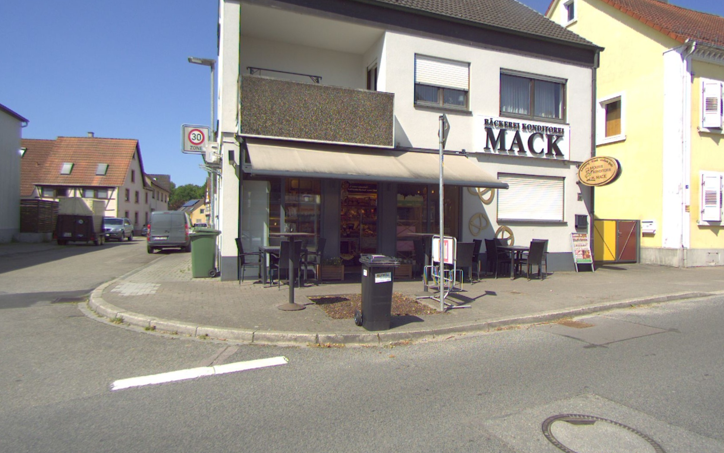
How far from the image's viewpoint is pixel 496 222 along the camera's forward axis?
11782 millimetres

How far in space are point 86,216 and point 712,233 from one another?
29161 millimetres

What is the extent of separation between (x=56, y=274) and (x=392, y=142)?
8697 millimetres

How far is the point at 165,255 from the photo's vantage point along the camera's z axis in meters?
15.7

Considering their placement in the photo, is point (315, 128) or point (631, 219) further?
point (631, 219)

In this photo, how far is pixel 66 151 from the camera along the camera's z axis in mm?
44068

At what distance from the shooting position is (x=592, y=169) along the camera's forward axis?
39.4 ft

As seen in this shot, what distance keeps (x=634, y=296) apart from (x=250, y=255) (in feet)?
26.4

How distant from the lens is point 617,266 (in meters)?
13.3

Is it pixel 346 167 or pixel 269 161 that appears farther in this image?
pixel 346 167

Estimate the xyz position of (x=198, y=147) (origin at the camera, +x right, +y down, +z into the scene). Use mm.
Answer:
(-4015, -1875, 10369)

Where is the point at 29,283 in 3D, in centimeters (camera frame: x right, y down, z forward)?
(-683, 113, 869)

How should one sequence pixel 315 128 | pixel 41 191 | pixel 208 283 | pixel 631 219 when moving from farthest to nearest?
pixel 41 191
pixel 631 219
pixel 315 128
pixel 208 283

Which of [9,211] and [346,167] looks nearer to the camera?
[346,167]

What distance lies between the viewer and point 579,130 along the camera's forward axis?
502 inches

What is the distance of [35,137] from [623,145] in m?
53.5

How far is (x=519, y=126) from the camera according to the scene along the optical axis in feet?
39.0

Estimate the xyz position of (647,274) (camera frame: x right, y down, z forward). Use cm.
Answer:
(781, 126, 1170)

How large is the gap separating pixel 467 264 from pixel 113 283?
293 inches

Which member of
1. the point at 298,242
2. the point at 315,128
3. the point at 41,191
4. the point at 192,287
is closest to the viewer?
the point at 192,287

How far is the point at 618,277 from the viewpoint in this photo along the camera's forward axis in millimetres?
10684

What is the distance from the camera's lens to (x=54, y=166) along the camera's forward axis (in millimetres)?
42684

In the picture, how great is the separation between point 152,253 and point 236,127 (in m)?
10.7
